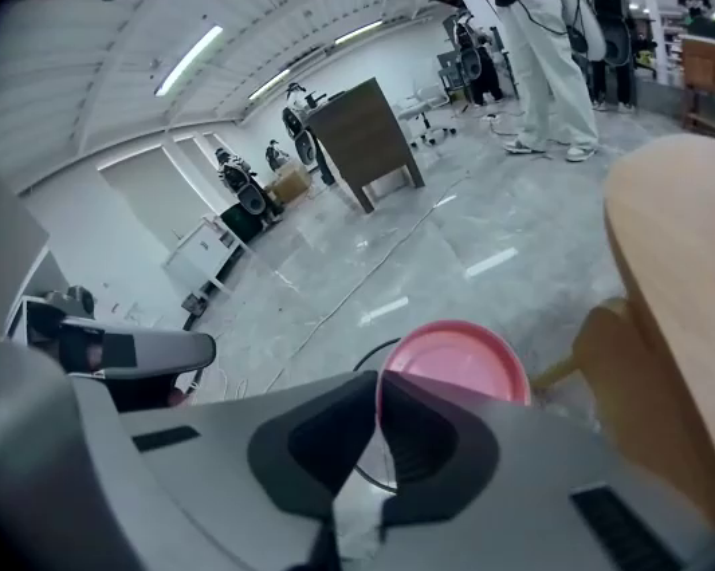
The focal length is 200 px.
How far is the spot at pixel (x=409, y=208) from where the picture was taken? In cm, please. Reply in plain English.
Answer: Looks like 112.4 cm.
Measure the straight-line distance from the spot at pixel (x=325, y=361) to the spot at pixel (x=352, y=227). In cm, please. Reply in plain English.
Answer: Estimated: 93.8 cm.
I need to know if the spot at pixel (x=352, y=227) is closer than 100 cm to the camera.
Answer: no
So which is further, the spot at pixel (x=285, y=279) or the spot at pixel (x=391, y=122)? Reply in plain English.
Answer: the spot at pixel (x=285, y=279)
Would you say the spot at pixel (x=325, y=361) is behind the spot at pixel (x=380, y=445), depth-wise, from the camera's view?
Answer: yes
